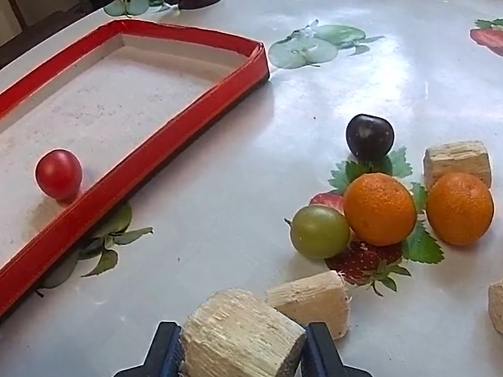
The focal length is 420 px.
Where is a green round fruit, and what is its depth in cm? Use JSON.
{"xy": [318, 228], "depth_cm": 19.1}
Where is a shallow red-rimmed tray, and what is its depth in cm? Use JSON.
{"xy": [199, 69], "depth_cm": 33.5}
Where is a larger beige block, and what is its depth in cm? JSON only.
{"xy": [241, 349], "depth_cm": 10.1}
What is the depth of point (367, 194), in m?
0.187
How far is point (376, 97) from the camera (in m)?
0.276
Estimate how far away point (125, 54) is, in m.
0.392
